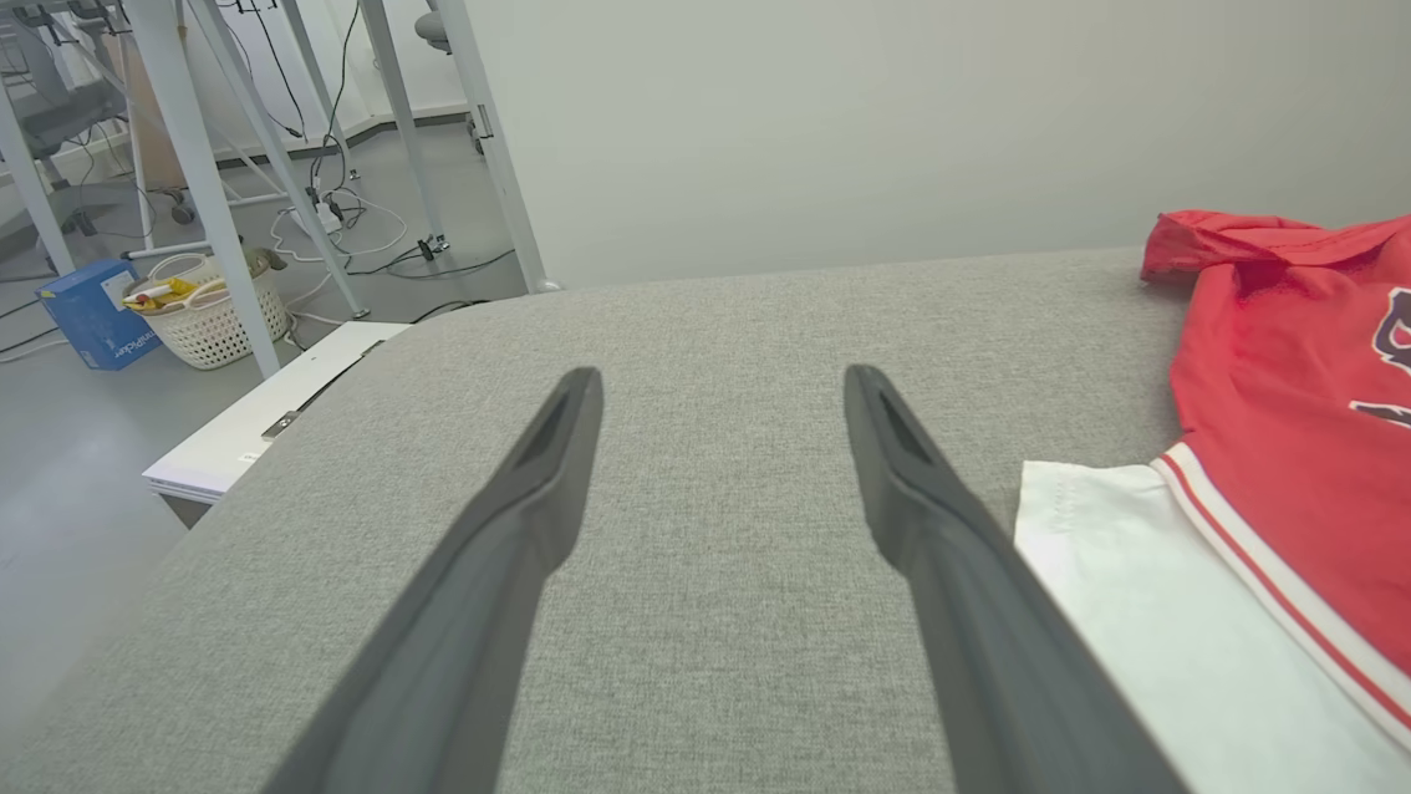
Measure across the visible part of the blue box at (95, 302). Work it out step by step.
Physical size ≈ 21.1 cm
Edge pixels: (79, 269), (126, 363)
Size in the image = sqrt((126 - 79)^2 + (363 - 269)^2) = 105 px
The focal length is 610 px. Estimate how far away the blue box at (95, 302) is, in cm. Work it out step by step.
Distance = focal length * physical size / size in the image = 610 * 21.1 / 105 = 122.6 cm
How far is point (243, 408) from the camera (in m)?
0.742
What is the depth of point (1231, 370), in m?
0.255
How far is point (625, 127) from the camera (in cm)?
62.6
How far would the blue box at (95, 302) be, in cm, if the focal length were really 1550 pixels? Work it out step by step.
Distance = focal length * physical size / size in the image = 1550 * 21.1 / 105 = 311.5 cm
